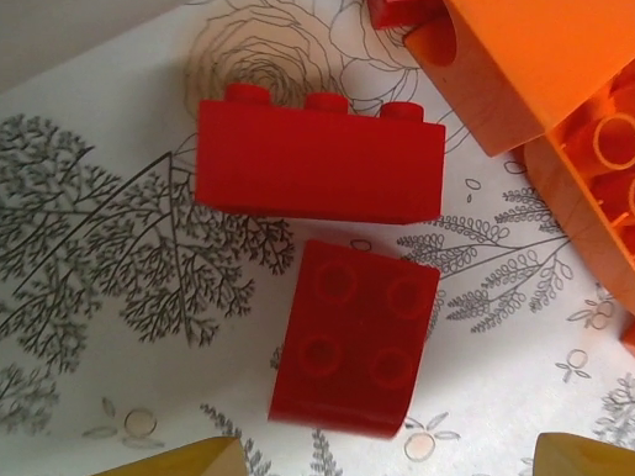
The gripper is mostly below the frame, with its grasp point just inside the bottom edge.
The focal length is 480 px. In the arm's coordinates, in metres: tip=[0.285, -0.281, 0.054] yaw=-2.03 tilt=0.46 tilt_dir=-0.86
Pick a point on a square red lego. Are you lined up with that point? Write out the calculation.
Square red lego: at (353, 336)
Where the gripper would land: (375, 427)
Gap right in the picture: about -0.005 m
Gap up in the picture: about 0.022 m
Picture right, in the arm's axes = (cos(yaw), sin(yaw)) = (cos(-2.03), sin(-2.03)) = (-0.443, -0.896)
Picture up, in the arm's axes = (-sin(yaw), cos(yaw)) = (0.896, -0.443)
Move = gap right * picture right + gap up * picture up = -0.005 * (-0.443, -0.896) + 0.022 * (0.896, -0.443) = (0.022, -0.005) m
Target = tip + move = (0.285, -0.281) + (0.022, -0.005) = (0.307, -0.286) m
Length of the move = sqrt(0.022^2 + (-0.005)^2) = 0.023 m
Lined up (within 0.02 m)? 0.023 >= 0.02, so no
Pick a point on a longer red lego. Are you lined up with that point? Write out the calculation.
Longer red lego: at (318, 160)
Where the gripper would land: (375, 427)
Gap right in the picture: about -0.013 m
Gap up in the picture: about 0.057 m
Picture right, in the arm's axes = (cos(yaw), sin(yaw)) = (cos(-2.03), sin(-2.03)) = (-0.443, -0.896)
Picture up, in the arm's axes = (-sin(yaw), cos(yaw)) = (0.896, -0.443)
Move = gap right * picture right + gap up * picture up = -0.013 * (-0.443, -0.896) + 0.057 * (0.896, -0.443) = (0.057, -0.014) m
Target = tip + move = (0.285, -0.281) + (0.057, -0.014) = (0.342, -0.295) m
Length of the move = sqrt(0.057^2 + (-0.014)^2) = 0.059 m
Lined up (within 0.02 m)? 0.059 >= 0.02, so no
